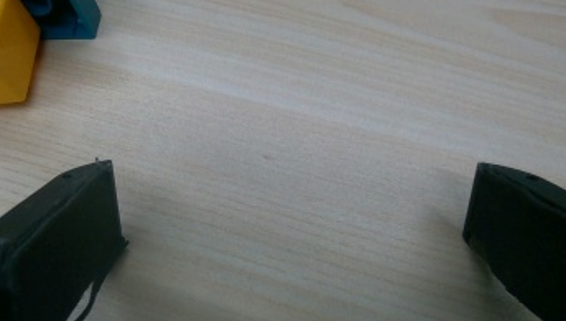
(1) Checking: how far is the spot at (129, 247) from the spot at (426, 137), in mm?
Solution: 92 millimetres
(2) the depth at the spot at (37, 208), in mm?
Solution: 59 millimetres
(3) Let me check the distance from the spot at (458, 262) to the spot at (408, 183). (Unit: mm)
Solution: 24 millimetres
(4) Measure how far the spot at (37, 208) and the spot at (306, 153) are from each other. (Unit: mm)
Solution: 70 millimetres
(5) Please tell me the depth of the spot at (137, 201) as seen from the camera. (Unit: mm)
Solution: 99 millimetres
